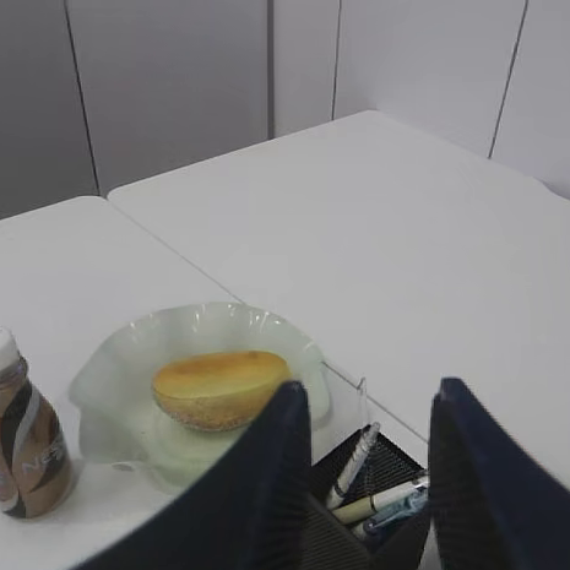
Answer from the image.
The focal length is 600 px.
Prompt: I need to line up with the bread located at (212, 391). How far sideways?
Response: 13.0cm to the left

Prompt: Determine the left-right offset of the pen holder located at (337, 560) from the fingertips.
Response: 1.8cm to the left

Prompt: Determine, in the wrist camera frame, whether the TCP must shift up or down to point straight at the pen holder located at (337, 560).
Response: down

